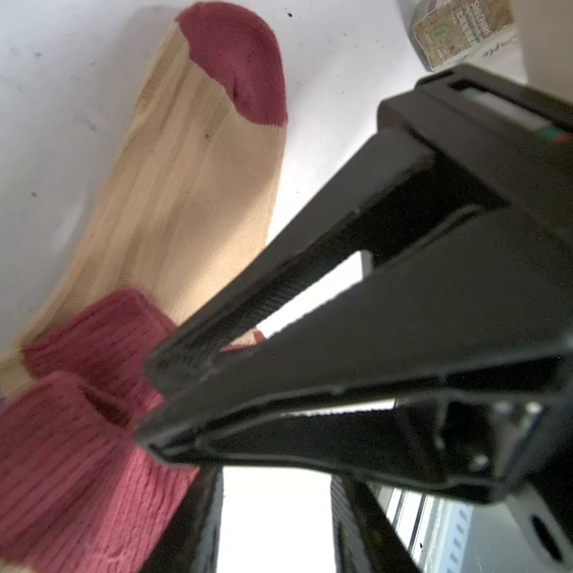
how far should the hand go to the side and up or down to be in front of the tan sock @ (182,193)
Tell me briefly.
Answer:
4.1cm left and 5.0cm up.
With 5cm more along my pointing direction, would I still be short of the tan sock @ (182,193)? Reply YES or NO.
Answer:
YES
